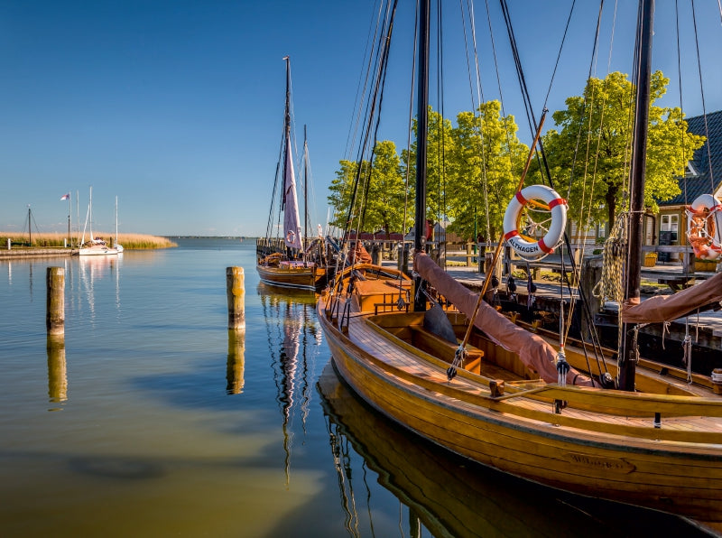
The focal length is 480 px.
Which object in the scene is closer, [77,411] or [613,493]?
[613,493]

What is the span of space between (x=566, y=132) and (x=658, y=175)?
14.6ft

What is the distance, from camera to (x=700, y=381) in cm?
708

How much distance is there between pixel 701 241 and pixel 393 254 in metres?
37.0

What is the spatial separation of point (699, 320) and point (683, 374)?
21.2ft

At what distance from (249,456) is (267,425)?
1.37 metres

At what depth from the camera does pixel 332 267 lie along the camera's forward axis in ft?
87.0

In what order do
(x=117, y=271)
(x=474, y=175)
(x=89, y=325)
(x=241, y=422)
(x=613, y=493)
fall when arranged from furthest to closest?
(x=117, y=271), (x=474, y=175), (x=89, y=325), (x=241, y=422), (x=613, y=493)

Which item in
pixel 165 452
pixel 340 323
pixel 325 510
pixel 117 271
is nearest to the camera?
pixel 325 510

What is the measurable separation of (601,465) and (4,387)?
1263 centimetres

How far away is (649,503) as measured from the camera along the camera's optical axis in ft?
17.7

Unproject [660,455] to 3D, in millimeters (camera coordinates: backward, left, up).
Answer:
(-5141, -3215, -2003)

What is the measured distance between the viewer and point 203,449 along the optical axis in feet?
26.9

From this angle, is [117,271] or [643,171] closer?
[643,171]

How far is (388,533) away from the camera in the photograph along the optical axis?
6172mm

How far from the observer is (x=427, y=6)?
37.9ft

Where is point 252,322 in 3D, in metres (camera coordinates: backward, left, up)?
(-21.11, 4.80, -2.37)

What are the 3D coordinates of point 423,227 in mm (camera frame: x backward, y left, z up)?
(-11602, -1521, 996)

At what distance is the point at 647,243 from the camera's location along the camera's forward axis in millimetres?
29469

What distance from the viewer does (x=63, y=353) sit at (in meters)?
14.6

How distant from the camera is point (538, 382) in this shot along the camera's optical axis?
22.7 feet

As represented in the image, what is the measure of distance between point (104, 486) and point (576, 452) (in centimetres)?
643

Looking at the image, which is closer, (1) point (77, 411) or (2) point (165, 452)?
(2) point (165, 452)
